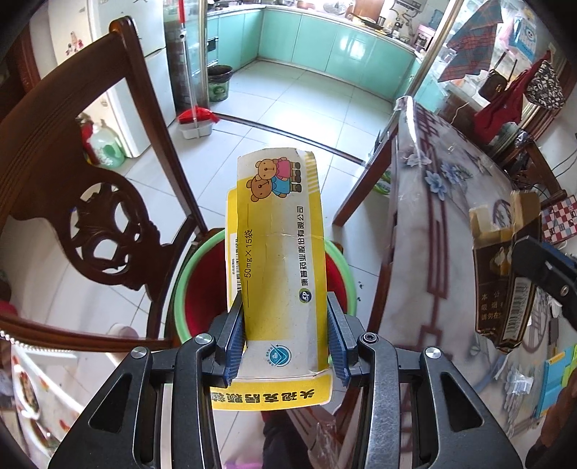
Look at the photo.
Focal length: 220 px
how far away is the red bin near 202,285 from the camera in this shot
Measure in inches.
Its depth is about 12.7 in.
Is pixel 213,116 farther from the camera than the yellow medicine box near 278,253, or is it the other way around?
The more distant is pixel 213,116.
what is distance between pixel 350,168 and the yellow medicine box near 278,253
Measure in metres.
Straight line: 1.380 m.
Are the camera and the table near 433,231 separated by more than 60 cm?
No.
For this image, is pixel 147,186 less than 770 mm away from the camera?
No.
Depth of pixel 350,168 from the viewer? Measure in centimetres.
I'd say 133.4 cm.
